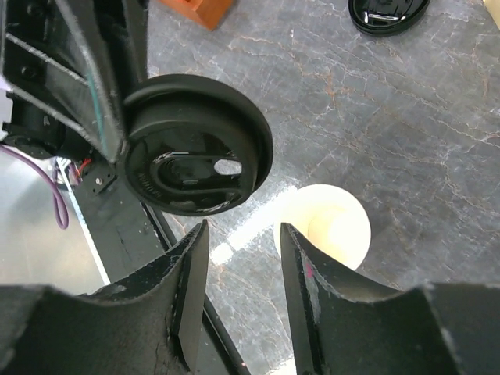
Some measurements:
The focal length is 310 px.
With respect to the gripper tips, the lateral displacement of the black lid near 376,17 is 15.9 cm to the right.
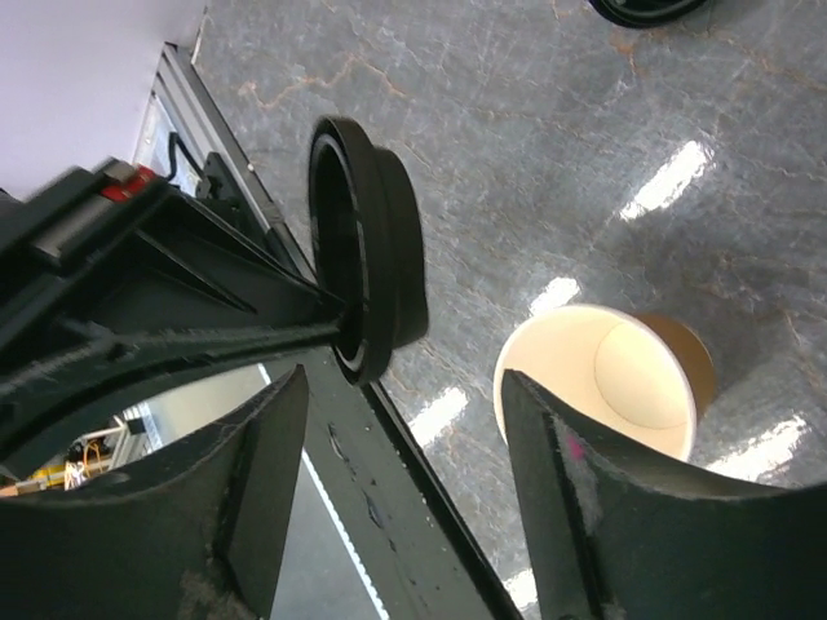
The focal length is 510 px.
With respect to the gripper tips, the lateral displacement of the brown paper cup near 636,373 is 12.9 cm to the right.
